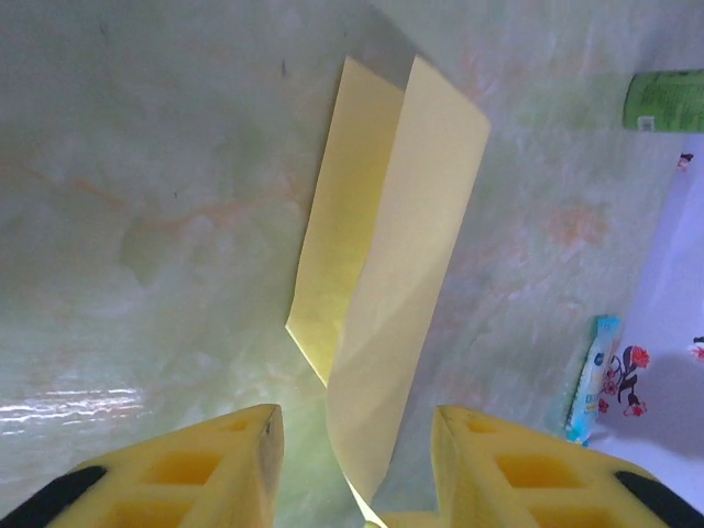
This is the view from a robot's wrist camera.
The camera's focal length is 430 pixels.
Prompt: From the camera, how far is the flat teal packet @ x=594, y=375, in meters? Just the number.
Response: 0.491

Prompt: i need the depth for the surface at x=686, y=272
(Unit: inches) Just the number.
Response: 23.7

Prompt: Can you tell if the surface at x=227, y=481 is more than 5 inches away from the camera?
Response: No

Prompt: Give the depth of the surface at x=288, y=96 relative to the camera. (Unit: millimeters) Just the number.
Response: 144

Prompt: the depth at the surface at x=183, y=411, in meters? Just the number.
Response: 0.148

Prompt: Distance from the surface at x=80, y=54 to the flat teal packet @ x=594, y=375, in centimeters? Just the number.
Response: 54.8

